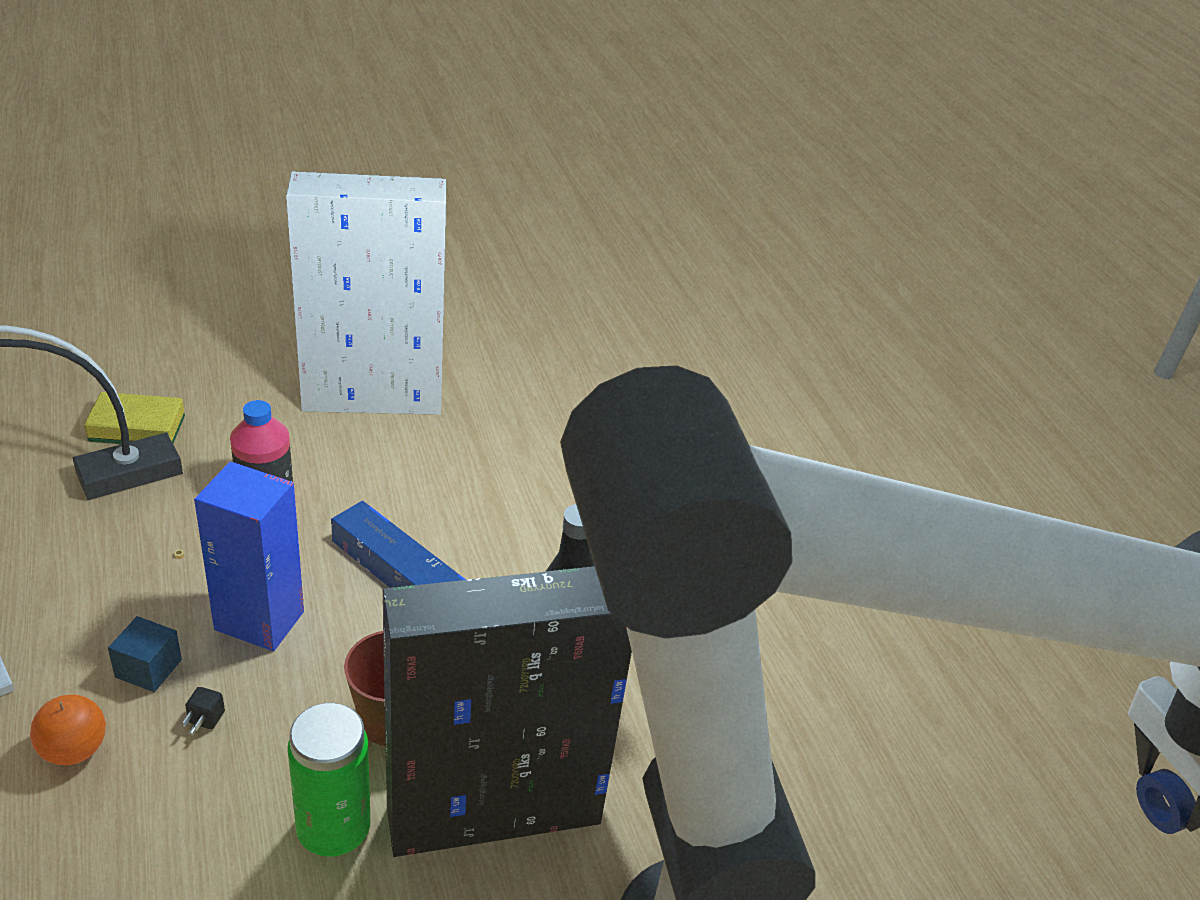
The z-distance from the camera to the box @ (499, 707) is 38.9 in.
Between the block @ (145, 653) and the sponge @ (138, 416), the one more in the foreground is the block.
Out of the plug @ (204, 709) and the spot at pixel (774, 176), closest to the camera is the plug @ (204, 709).
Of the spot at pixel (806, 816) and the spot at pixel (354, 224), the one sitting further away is the spot at pixel (354, 224).
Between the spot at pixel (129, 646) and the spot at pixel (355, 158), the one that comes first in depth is the spot at pixel (129, 646).
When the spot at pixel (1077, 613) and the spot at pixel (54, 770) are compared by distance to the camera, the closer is the spot at pixel (1077, 613).
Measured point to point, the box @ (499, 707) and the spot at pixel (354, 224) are 25.6 in apart.
